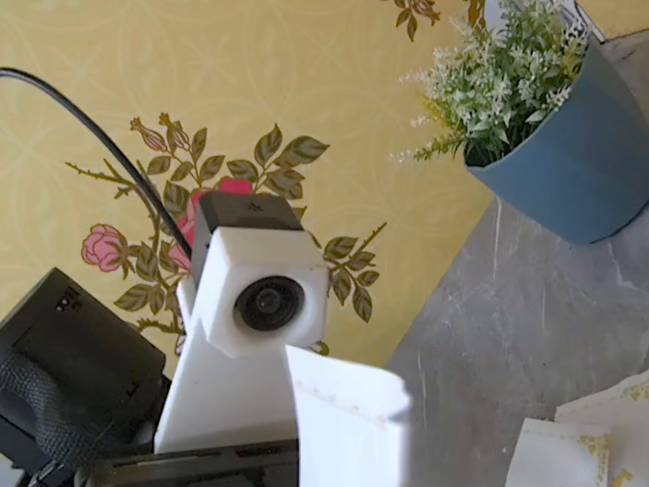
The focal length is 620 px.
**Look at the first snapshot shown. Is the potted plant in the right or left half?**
right

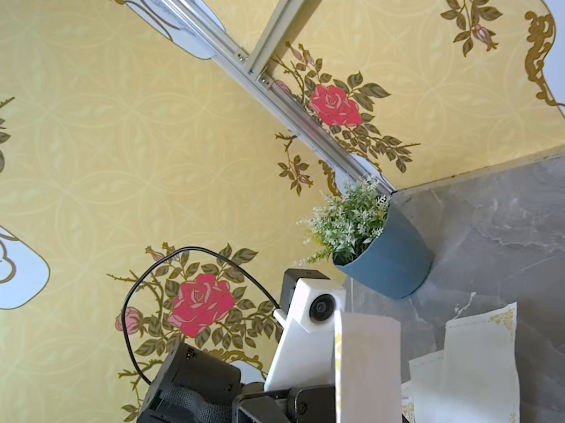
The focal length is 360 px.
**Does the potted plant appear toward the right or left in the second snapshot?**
right

